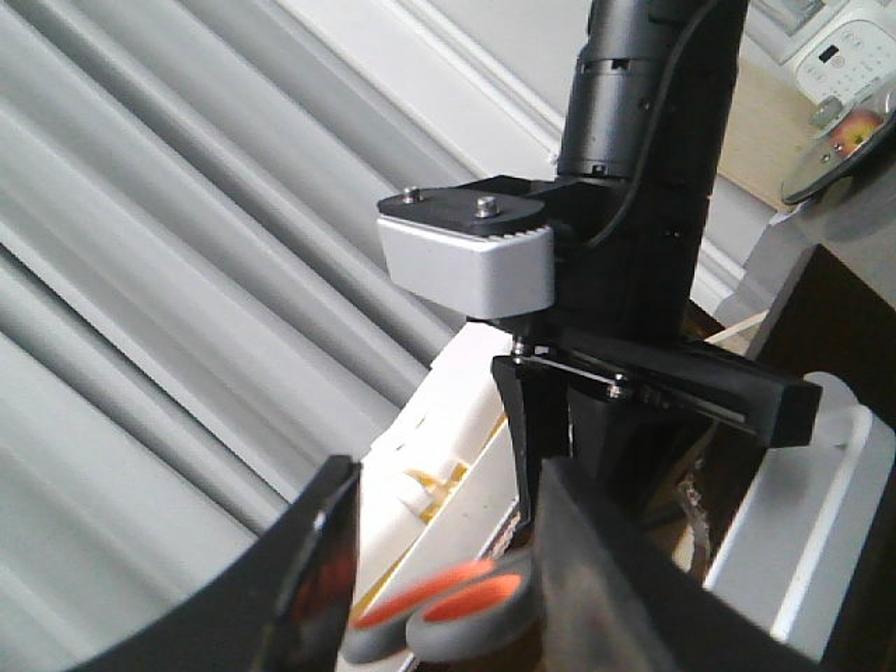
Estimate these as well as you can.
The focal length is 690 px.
How far ahead of the fingertips is the scissors, measured along the gripper's pointing direction? Use a full sentence. Answer: Along where the gripper points, the separation between its tips and the scissors is 5.0 cm.
For alignment with the scissors, how much vertical motion in the tool frame does the gripper need? Use a full sentence. Answer: In the tool frame, the up-or-down offset from the tool line to the scissors is 7.2 cm down.
Where is the scissors left-right relative to the gripper fingers, and how far? Use a full sentence. Answer: The side offset from the fingertips to the scissors works out to 0.6 cm right.
